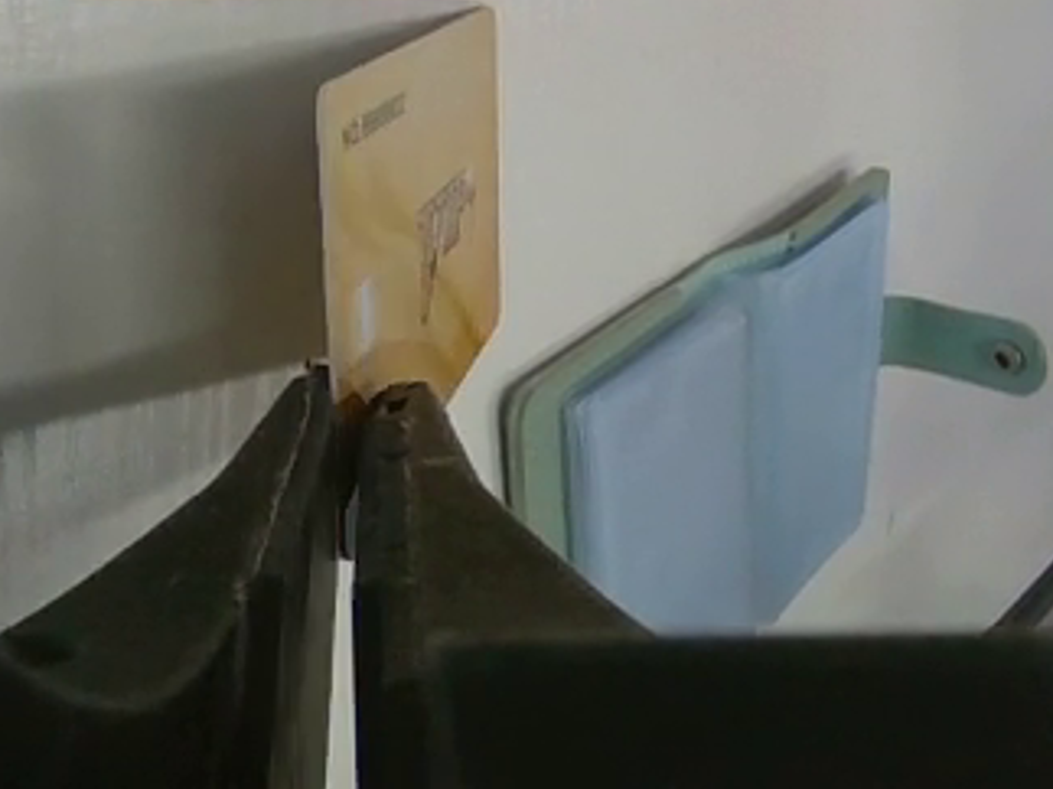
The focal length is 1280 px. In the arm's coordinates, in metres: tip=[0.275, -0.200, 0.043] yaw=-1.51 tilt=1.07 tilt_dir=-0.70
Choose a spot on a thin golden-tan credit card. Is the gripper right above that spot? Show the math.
Thin golden-tan credit card: pixel (415, 203)
Where the gripper would land: (196, 368)
Gap right in the picture ≈ 0.020 m
Gap up in the picture ≈ 0.021 m
Picture right, in the arm's axes = (cos(yaw), sin(yaw)) = (cos(-1.51), sin(-1.51)) = (0.061, -0.998)
Picture up, in the arm's axes = (-sin(yaw), cos(yaw)) = (0.998, 0.061)
Move = gap right × picture right + gap up × picture up = 0.020 × (0.061, -0.998) + 0.021 × (0.998, 0.061) = (0.022, -0.019) m
Target = tip + move = (0.275, -0.200) + (0.022, -0.019) = (0.297, -0.219) m
Length of the move = √(0.022² + (-0.019)²) = 0.029 m
Lined up (within 0.02 m)? 0.029 ≥ 0.02, so no
